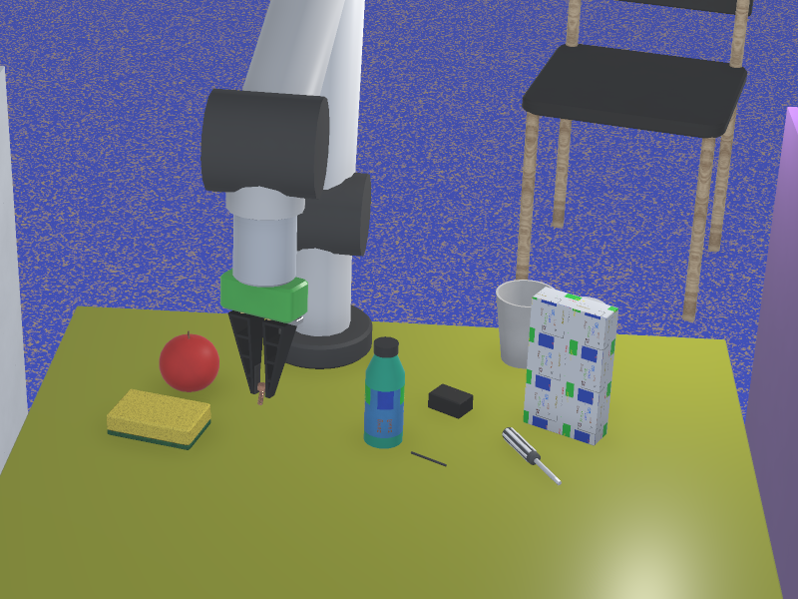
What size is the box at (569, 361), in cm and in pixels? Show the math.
Actual size ≈ 18.1 cm
Opposite edges: (562, 435), (576, 295)
Size in pixels = √((576 - 562)² + (435 - 295)²) = 141 px
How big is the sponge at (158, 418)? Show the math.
Actual size ≈ 11.7 cm
Opposite edges: (112, 410), (206, 428)
Size in pixels = √((206 - 112)² + (428 - 410)²) = 96 px
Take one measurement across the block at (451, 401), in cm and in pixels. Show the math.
Actual size ≈ 5.8 cm
Opposite edges: (428, 393), (472, 409)
Size in pixels = √((472 - 428)² + (409 - 393)²) = 47 px
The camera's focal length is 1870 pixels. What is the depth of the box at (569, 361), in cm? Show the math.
Distance from the camera = focal length × actual size / size in pixels = 1870 × 18.1 / 141 = 240.0 cm
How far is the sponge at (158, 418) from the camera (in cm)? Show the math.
Distance from the camera = focal length × actual size / size in pixels = 1870 × 11.7 / 96 = 227.9 cm
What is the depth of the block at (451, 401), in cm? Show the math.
Distance from the camera = focal length × actual size / size in pixels = 1870 × 5.8 / 47 = 230.8 cm
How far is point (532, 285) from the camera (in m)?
2.481
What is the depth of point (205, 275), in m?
4.233
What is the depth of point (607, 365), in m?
2.262
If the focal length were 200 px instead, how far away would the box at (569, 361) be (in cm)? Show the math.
Distance from the camera = focal length × actual size / size in pixels = 200 × 18.1 / 141 = 25.7 cm
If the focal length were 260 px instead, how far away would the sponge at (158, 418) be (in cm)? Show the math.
Distance from the camera = focal length × actual size / size in pixels = 260 × 11.7 / 96 = 31.7 cm
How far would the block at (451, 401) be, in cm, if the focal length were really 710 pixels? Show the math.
Distance from the camera = focal length × actual size / size in pixels = 710 × 5.8 / 47 = 87.6 cm
